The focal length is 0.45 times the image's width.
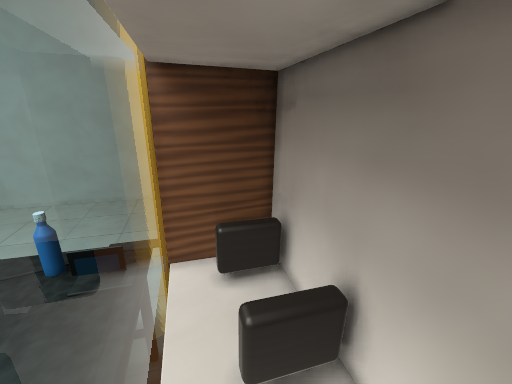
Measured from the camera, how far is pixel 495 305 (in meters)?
0.211

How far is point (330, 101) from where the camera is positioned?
1.388 ft

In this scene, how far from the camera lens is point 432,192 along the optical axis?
25.8 centimetres

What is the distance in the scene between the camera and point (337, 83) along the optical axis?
40.1 centimetres

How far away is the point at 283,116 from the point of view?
626 millimetres

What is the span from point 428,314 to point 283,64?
53.3 cm

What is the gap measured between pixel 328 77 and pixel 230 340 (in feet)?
1.781

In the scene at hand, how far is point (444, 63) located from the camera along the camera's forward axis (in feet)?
0.777

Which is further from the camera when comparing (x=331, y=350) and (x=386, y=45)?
(x=331, y=350)

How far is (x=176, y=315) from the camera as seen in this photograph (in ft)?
1.771

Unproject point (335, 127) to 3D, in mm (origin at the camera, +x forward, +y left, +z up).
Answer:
(415, -139, 113)

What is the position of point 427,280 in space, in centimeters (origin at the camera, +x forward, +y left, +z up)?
(27.1, -19.6, -10.1)

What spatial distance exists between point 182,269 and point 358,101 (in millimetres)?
620

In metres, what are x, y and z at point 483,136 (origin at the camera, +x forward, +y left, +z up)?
(0.210, -0.202, 0.049)

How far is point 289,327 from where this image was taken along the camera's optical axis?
1.164 feet

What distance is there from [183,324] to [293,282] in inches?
11.49

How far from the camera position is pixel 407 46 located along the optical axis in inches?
10.77

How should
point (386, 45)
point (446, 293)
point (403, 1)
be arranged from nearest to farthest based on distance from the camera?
point (403, 1), point (446, 293), point (386, 45)

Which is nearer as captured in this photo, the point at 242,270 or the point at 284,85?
the point at 284,85

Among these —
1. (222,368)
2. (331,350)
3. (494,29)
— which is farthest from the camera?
(222,368)

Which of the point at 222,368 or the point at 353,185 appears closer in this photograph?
the point at 353,185

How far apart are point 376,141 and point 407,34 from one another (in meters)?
0.125

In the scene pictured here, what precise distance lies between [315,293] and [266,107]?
1.606 ft
